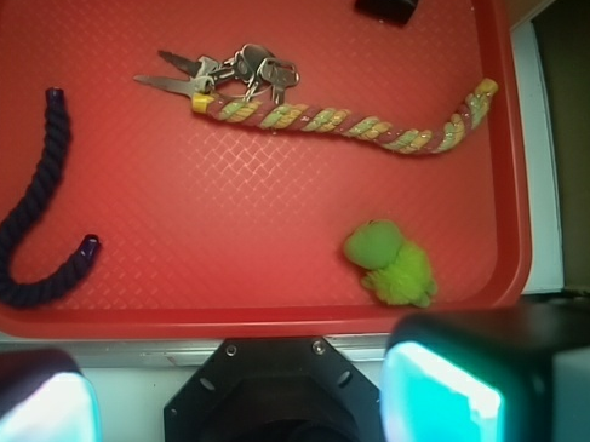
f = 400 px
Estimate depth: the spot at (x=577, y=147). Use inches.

12.4

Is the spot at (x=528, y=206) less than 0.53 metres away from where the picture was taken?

Yes

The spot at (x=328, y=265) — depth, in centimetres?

29.5

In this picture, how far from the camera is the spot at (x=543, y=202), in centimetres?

32.8

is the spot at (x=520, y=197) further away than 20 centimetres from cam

Yes

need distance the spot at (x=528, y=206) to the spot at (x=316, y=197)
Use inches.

6.0

